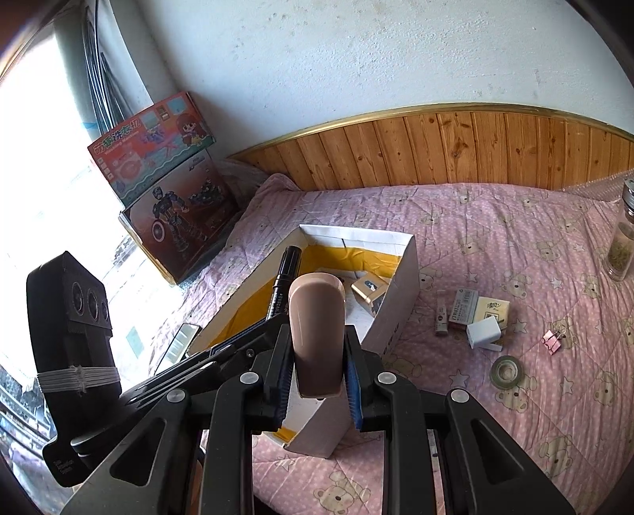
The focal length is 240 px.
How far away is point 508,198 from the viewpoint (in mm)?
453

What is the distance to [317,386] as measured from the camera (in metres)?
0.100

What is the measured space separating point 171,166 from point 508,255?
41.02 inches

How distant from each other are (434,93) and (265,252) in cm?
62.9

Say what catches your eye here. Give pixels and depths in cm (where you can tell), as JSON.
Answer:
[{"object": "tape roll", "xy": [507, 372], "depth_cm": 22.9}, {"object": "glass jar", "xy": [622, 246]}, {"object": "pink stapler", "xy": [317, 317], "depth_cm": 9.7}, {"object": "yellow packet", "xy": [493, 311], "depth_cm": 27.7}, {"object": "binder clip", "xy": [553, 341]}, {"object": "marker", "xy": [285, 277]}]

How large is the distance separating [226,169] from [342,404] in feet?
3.153

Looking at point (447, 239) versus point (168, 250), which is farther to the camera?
point (168, 250)

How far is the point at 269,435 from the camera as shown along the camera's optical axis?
18.8 cm

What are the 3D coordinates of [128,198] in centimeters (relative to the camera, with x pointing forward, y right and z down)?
(61.4, -63.2, -23.5)

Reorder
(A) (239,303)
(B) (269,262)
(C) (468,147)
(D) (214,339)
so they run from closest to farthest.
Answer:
(D) (214,339) < (A) (239,303) < (B) (269,262) < (C) (468,147)

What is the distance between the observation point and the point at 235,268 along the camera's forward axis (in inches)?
26.35

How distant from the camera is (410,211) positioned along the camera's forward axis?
1.849 feet

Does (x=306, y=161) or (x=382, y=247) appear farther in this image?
(x=306, y=161)

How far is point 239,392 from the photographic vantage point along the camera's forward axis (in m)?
0.071

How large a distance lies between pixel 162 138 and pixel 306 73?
0.576m

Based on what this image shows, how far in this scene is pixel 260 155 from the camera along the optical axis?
2.774 ft

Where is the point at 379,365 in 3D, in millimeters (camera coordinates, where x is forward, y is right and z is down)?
(91, 25, 39)

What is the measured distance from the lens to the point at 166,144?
705mm
